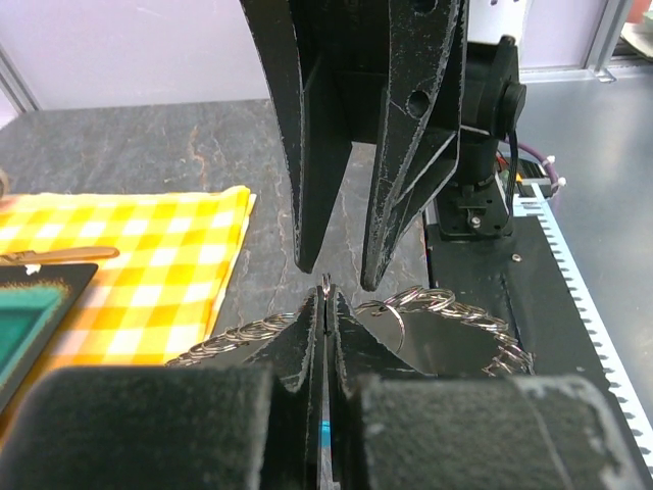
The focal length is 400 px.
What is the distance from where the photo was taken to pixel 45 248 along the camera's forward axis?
0.436 meters

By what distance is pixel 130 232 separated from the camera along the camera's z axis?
0.445m

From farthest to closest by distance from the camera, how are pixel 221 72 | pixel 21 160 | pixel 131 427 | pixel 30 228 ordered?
pixel 221 72 > pixel 21 160 > pixel 30 228 > pixel 131 427

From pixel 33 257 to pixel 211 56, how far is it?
1.410 feet

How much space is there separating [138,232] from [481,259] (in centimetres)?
36.3

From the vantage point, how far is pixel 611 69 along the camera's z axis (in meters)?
0.625

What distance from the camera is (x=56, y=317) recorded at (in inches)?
13.68

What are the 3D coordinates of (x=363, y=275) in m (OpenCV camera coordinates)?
(0.014, 0.013, 0.176)

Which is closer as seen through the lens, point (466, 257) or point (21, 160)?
point (466, 257)

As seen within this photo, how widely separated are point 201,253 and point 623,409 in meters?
0.373

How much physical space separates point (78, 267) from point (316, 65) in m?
0.336

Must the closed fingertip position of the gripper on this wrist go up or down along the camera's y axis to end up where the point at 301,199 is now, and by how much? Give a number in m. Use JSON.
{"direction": "up", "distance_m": 0.039}

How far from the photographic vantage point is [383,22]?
0.485ft

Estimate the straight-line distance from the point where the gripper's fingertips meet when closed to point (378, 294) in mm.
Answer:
215

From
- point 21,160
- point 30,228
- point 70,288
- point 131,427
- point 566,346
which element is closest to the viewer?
point 131,427

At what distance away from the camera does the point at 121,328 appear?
1.146ft

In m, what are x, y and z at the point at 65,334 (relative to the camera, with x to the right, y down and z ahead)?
(-0.236, 0.078, 0.350)

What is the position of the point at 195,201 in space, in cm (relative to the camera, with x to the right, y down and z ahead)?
(-16.2, -5.3, 47.4)

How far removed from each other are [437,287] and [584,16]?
53.4 cm

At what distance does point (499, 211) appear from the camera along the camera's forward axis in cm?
40.5

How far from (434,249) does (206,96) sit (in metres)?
0.537

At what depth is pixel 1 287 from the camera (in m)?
0.380

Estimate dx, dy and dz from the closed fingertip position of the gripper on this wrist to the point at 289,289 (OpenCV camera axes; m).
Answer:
(-0.038, 0.022, 0.223)

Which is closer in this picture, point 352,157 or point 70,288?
point 70,288

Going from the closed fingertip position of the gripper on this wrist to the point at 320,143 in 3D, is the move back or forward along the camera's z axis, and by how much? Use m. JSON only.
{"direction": "forward", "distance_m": 0.029}

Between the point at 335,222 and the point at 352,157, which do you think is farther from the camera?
the point at 352,157

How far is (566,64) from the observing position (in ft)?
2.113
